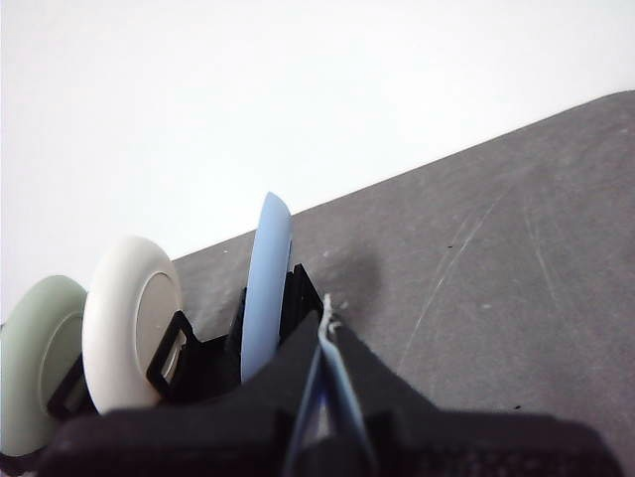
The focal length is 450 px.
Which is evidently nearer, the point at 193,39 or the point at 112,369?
the point at 112,369

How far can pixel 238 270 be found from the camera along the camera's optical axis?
0.741 m

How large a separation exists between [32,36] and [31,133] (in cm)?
16.5

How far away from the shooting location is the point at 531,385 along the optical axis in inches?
14.13

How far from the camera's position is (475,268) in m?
0.505

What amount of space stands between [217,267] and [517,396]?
1.810 ft

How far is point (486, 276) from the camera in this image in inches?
19.16

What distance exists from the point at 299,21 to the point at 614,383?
24.36 inches

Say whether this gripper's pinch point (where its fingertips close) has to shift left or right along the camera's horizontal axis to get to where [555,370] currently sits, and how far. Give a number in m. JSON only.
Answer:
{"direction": "right", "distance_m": 0.185}

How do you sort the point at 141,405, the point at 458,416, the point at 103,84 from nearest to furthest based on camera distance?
the point at 458,416
the point at 141,405
the point at 103,84

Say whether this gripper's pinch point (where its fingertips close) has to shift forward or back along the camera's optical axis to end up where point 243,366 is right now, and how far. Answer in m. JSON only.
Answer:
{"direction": "forward", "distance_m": 0.248}

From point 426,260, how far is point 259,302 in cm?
26.1

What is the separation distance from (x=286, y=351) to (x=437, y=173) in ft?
2.255

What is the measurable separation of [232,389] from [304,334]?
41.6 centimetres

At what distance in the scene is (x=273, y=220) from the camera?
1.316 ft

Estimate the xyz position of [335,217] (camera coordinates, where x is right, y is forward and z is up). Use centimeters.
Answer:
(1.8, 76.4, 3.4)

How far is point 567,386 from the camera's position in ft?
1.135

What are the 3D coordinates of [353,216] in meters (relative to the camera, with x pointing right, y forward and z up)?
(0.047, 0.740, 0.035)

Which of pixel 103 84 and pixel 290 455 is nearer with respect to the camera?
pixel 290 455

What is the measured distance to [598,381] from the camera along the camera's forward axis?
0.339m

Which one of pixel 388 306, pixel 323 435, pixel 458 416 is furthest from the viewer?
pixel 388 306

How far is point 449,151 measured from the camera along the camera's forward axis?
0.787 metres

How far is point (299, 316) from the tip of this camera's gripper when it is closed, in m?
0.317

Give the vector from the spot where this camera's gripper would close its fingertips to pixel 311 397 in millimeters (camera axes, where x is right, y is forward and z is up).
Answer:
(-3, -35, -9)

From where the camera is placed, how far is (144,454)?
0.172 ft

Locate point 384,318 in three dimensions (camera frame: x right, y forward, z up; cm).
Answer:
(6.6, 49.7, -9.1)

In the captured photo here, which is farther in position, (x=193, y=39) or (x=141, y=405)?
(x=193, y=39)
